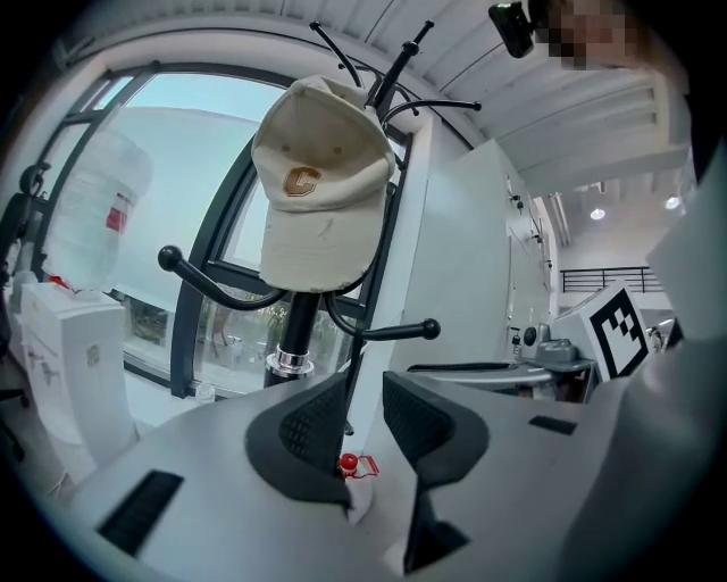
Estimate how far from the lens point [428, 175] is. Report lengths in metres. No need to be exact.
0.83
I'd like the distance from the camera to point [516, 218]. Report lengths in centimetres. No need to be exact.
46
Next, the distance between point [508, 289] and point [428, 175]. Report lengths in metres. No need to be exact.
0.78
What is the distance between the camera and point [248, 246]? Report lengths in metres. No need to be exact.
0.75
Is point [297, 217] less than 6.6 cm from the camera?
no
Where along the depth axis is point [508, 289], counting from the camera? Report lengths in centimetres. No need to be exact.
39
